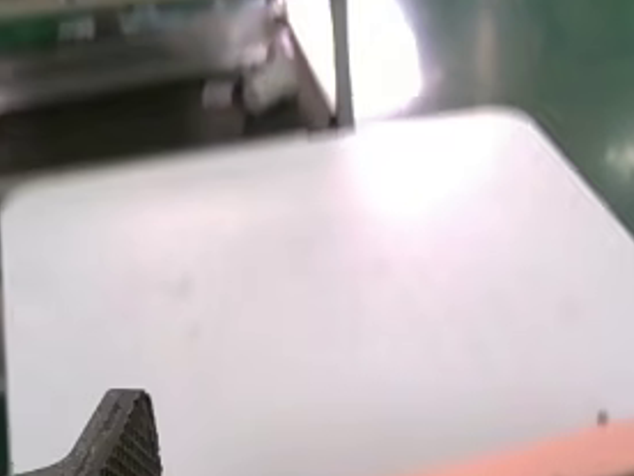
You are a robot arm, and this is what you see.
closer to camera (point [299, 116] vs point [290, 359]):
Point [290, 359].
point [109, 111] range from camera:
190 cm.
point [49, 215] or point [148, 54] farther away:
Point [148, 54].
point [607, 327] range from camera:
87 cm.
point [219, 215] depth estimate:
105 cm.
